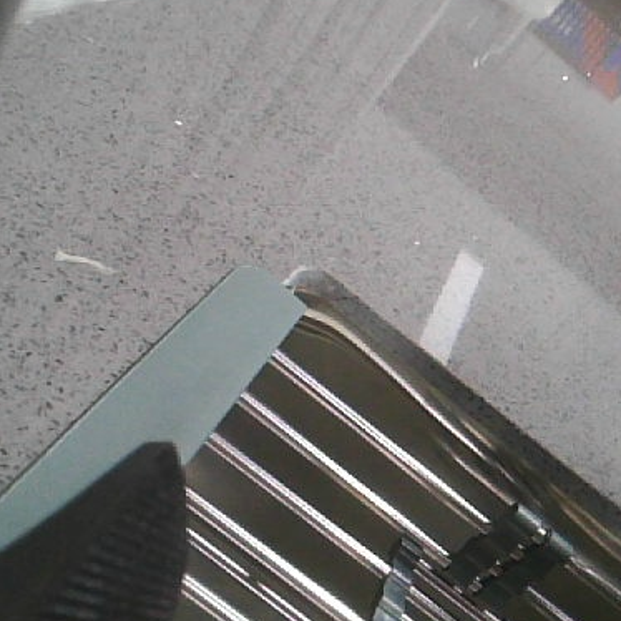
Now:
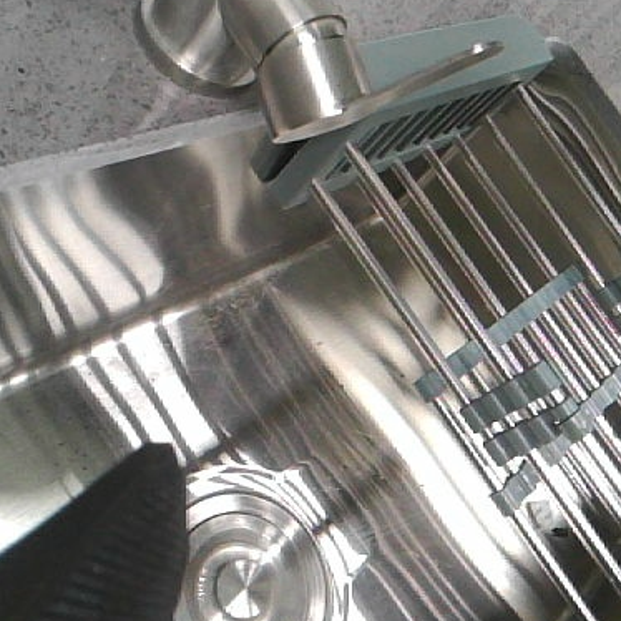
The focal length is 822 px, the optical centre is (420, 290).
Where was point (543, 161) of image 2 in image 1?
[330, 430]
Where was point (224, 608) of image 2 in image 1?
out of view
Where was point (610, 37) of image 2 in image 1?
[361, 222]
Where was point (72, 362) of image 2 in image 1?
out of view
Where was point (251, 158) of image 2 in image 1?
out of view
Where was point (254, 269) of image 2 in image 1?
out of view
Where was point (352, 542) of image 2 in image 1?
out of view
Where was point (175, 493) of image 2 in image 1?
on the gripper
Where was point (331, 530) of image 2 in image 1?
out of view
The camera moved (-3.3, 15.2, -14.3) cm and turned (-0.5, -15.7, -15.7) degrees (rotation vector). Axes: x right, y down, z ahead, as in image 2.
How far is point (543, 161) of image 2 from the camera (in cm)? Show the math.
Same point in image 1: (330, 430)
Lens distortion: small
Corrected for the turn = (330, 430) rotated by (0.5, 15.7, 15.7) degrees = (520, 424)
Shift in y = 424 - 161 = 263 px
Pixels from centre = 424 - 290 = 134 px
Depth = (focal length · move down - pixels from centre · move ahead) / shift = (822 · 15.2 - 134 · (-14.3)) / 263 = (12494.4 - (-1916.2)) / 263 = 14410.6 / 263 = 54.8 cm
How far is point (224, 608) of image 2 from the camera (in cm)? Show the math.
Same point in image 1: out of view, so can't triangulate
Estimated depth ≈ 45.1 cm
